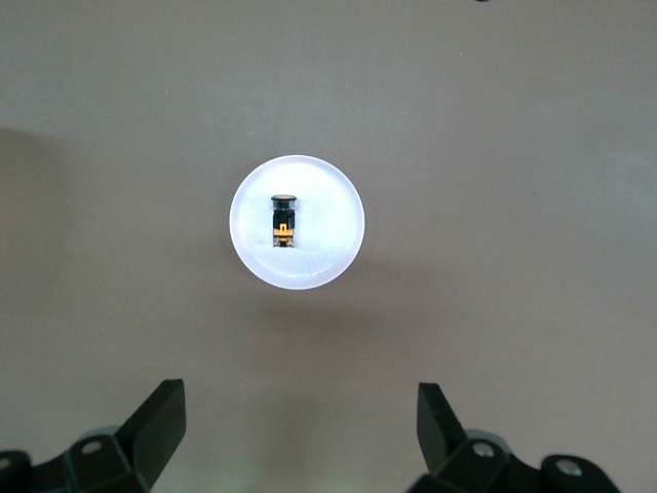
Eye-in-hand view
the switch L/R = left
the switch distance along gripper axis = 36.9 cm
